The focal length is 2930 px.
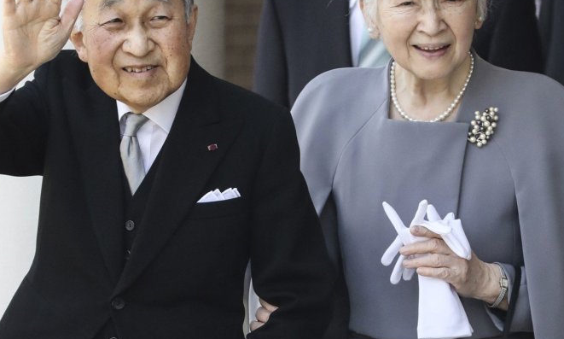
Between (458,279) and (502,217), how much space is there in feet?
0.98

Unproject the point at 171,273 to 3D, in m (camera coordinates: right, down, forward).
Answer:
(-0.20, 0.19, 5.28)

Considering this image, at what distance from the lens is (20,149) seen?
17.5 ft

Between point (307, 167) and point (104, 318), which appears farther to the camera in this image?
point (307, 167)

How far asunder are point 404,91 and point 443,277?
2.39 ft

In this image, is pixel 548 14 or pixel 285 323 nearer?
pixel 285 323

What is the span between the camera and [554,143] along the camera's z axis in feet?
19.7

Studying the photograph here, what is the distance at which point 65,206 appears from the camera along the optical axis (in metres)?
5.34

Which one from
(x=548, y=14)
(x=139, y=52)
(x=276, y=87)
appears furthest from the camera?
(x=548, y=14)

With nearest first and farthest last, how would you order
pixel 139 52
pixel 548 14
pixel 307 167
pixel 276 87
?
pixel 139 52, pixel 307 167, pixel 276 87, pixel 548 14

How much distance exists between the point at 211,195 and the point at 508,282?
2.91 ft

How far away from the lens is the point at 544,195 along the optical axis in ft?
19.4

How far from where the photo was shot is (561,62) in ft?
31.8

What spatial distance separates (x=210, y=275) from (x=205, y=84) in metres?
0.42

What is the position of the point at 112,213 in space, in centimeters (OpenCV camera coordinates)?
(-31, 8, 530)

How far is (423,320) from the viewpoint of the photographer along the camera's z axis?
586 centimetres

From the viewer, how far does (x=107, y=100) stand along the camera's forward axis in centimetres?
549

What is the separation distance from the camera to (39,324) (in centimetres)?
532

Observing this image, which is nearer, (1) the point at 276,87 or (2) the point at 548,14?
(1) the point at 276,87

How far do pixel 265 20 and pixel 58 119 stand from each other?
3159 mm

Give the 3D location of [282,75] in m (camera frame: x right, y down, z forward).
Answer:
(0.00, -0.27, 8.42)

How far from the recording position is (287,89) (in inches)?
332

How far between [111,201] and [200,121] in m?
0.25
